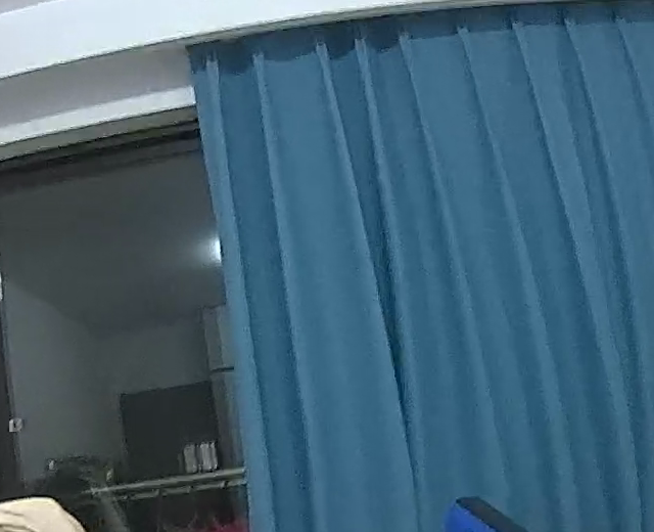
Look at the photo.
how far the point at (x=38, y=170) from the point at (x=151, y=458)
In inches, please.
Roughly 36.5 inches in a straight line.
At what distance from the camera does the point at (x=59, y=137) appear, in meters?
2.077 meters from the camera.
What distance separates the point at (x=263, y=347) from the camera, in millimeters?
I'd say 1808 millimeters.
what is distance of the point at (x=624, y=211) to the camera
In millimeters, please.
I'd estimate 1899 millimeters.
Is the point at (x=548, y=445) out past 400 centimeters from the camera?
No
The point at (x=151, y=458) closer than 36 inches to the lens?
No
